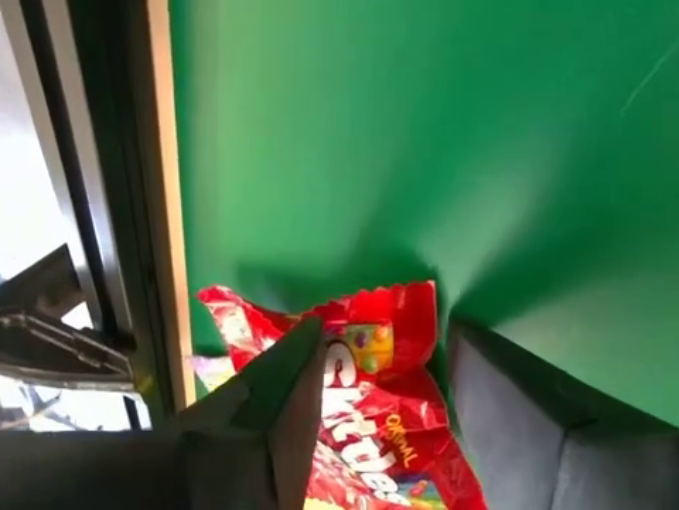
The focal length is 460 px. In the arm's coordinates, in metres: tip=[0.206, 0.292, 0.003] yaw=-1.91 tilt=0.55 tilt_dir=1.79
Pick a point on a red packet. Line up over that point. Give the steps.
Red packet: pixel (381, 411)
Where the gripper would land: (392, 339)
Offset right in the picture ≈ 0.003 m
Offset up in the picture ≈ -0.009 m
Picture right, in the arm's axes = (cos(yaw), sin(yaw)) = (cos(-1.91), sin(-1.91)) = (-0.333, -0.943)
Picture up, in the arm's axes = (-sin(yaw), cos(yaw)) = (0.943, -0.333)
Move = offset right × picture right + offset up × picture up = 0.003 × (-0.333, -0.943) + (-0.009) × (0.943, -0.333) = (-0.009, 0.000) m
Target = tip + move = (0.206, 0.292) + (-0.009, 0.000) = (0.197, 0.292) m
Distance to move = √((-0.009)² + 0.000²) = 0.009 m
Lined up already (within 0.02 m)? 0.009 < 0.02, so yes
